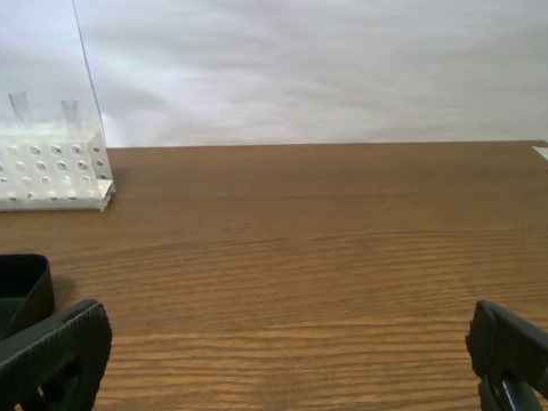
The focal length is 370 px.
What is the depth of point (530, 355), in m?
0.074
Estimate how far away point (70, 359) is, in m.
0.081
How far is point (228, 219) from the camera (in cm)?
44.1
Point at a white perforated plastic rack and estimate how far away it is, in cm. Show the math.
Pixel: (22, 164)
Edges: (16, 96), (20, 209)
Size in pixels = √((20 − 16)² + (209 − 96)²) = 113 px
Real size ≈ 13.0 cm
Distance from the camera = focal length × real size ÷ size in pixels = 370 × 13.0 ÷ 113 = 42.6 cm
